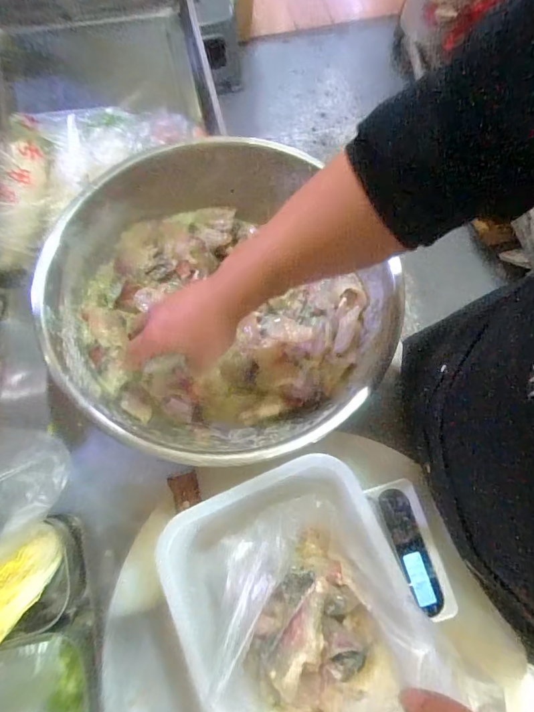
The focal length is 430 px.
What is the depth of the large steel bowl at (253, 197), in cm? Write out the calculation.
Edge pixels: (30, 302), (405, 302)
True span ≈ 45.0 cm
Apparent span = 405 - 30 = 375 px
Distance = focal length × true span / apparent span = 430 × 45.0 / 375 = 51.6 cm
